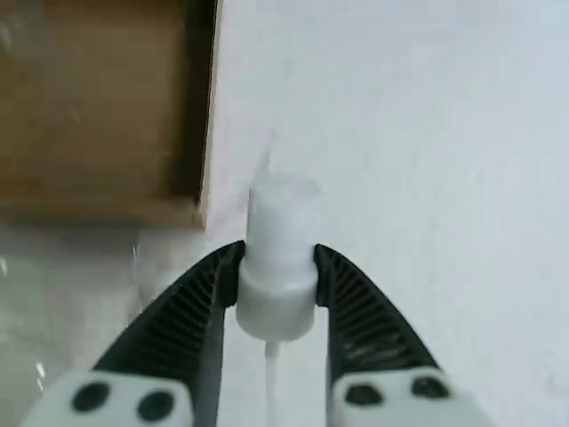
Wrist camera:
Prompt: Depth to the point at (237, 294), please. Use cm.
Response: It's 13.0 cm away.

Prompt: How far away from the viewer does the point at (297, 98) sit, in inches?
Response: That's 11.7 in.

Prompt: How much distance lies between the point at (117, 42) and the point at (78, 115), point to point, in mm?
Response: That's roughly 60 mm.

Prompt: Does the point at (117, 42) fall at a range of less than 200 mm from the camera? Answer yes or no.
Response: no

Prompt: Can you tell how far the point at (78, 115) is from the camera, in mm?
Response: Somewhere near 265 mm.

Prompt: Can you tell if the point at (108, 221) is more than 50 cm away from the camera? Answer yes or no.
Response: no

